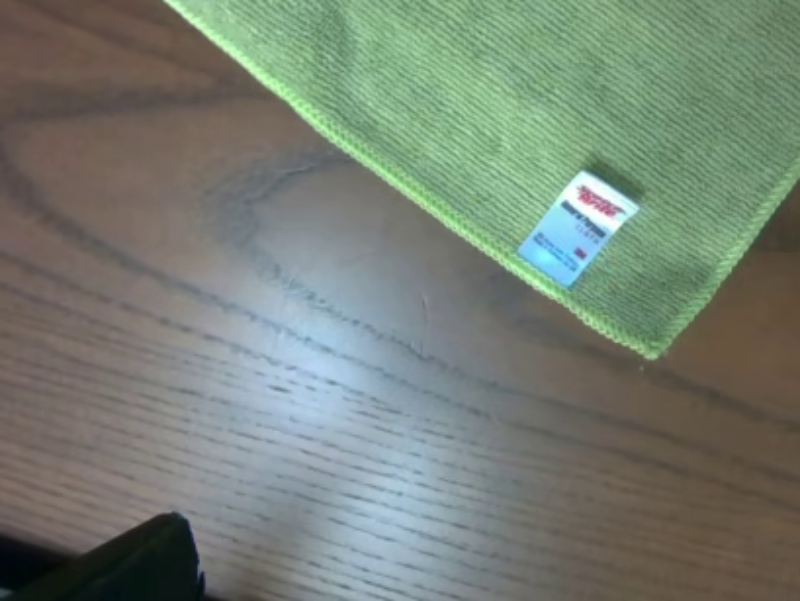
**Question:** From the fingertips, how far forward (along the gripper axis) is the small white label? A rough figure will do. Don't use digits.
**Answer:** thirteen centimetres

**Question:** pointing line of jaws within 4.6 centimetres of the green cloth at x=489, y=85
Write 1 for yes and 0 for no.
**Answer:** 0

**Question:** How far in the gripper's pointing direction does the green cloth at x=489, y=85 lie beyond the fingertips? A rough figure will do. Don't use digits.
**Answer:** fourteen centimetres

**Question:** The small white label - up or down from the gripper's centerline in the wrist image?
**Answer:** up

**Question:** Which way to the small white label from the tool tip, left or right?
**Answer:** right

